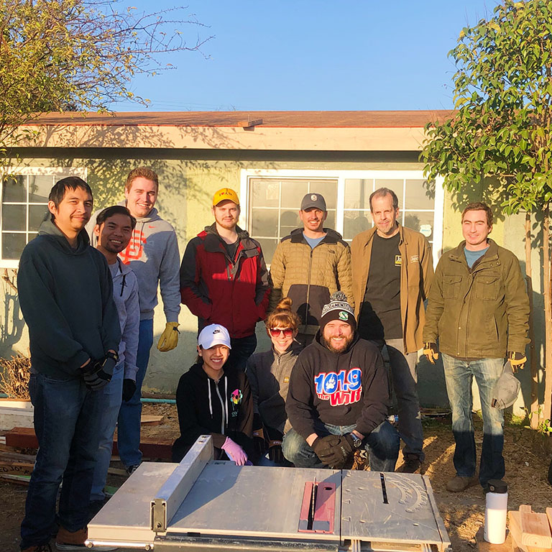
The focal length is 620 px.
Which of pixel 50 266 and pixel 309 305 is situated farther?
pixel 309 305

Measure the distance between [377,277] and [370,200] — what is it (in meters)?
0.63

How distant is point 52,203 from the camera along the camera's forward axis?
3.46 metres

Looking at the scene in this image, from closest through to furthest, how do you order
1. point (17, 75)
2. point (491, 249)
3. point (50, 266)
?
point (50, 266), point (491, 249), point (17, 75)

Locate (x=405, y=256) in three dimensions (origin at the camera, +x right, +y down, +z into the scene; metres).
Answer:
(1.07, -0.16, 5.11)

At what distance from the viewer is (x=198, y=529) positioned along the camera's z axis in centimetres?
196

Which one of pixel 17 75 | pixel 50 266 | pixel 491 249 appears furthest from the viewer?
pixel 17 75

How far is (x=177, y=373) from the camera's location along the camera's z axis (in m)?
7.41

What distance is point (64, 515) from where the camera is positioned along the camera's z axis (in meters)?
3.75

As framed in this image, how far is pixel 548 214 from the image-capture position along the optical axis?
6.11 meters

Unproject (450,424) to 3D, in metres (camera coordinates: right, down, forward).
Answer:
(1.85, 1.57, 6.57)

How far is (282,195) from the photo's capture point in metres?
7.19

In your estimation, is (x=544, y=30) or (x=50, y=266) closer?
(x=50, y=266)

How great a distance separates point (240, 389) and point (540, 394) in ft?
12.8

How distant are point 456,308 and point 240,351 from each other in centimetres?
176

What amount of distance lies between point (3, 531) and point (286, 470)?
2.59 m

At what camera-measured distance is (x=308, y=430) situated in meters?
4.12

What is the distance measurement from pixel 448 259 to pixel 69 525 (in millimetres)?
3344

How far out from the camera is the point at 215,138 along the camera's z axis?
22.6ft

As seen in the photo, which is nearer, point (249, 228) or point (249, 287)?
point (249, 287)

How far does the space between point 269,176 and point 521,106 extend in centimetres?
278

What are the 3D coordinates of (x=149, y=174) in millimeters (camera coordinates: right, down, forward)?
(-938, -757, 4613)

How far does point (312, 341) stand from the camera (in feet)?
16.3
